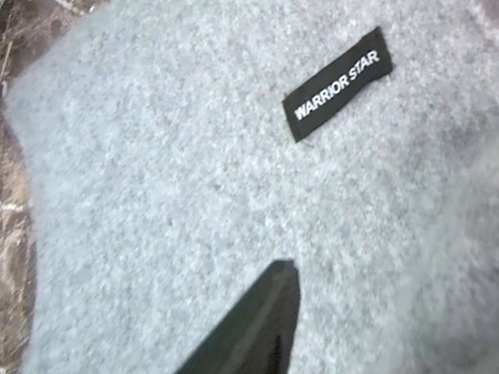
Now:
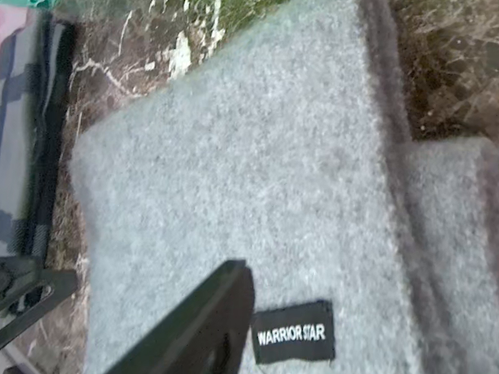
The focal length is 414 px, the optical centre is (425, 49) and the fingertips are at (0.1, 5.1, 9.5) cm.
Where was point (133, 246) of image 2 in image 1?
[107, 141]
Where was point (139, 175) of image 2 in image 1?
[111, 63]
